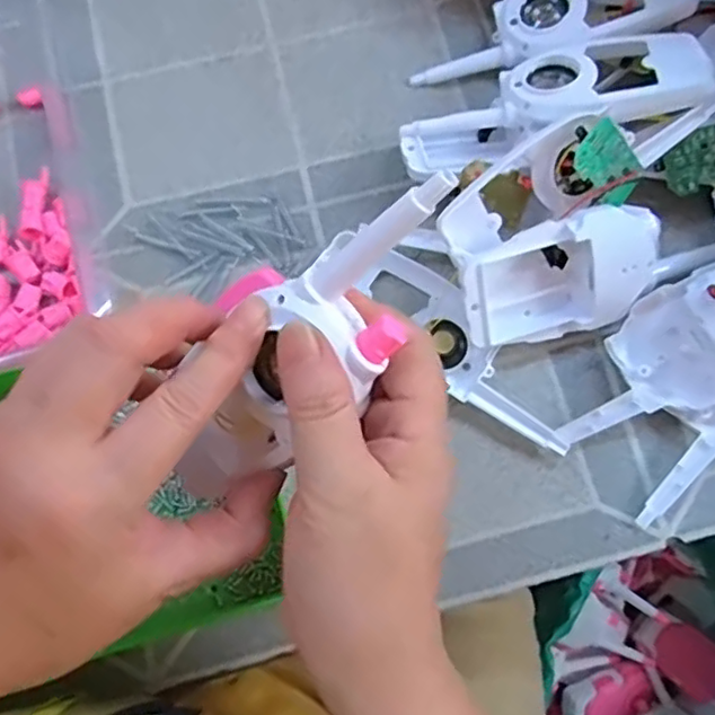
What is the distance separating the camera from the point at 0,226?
39.6 centimetres

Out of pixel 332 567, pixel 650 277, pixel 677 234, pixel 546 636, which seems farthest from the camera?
pixel 546 636

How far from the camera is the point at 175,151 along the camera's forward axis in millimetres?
419

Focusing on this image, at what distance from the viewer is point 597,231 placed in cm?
34.4

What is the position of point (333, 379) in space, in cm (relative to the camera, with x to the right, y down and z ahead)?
(-0.8, 0.7, 22.3)

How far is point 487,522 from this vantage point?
0.365m

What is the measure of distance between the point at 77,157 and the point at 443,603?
1.099ft

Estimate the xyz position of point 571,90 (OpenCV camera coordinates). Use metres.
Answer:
(0.115, -0.144, 0.367)

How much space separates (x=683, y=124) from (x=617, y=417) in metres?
0.163

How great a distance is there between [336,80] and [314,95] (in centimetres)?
1.7

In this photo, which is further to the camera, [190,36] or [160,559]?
[190,36]

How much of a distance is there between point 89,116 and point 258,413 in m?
0.275

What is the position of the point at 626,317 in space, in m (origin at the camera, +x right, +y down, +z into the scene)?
(0.146, -0.022, 0.370)

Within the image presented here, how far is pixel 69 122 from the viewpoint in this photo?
0.422m

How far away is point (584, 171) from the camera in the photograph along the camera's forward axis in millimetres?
351

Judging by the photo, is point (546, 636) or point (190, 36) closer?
point (190, 36)

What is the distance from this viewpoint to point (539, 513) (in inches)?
14.42

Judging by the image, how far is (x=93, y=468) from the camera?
207 mm

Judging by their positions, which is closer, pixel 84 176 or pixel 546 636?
pixel 84 176

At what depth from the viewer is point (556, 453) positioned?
370 mm

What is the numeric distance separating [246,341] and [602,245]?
20.4 cm

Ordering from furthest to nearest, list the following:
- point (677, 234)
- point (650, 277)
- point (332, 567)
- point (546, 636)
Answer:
point (546, 636) → point (677, 234) → point (650, 277) → point (332, 567)
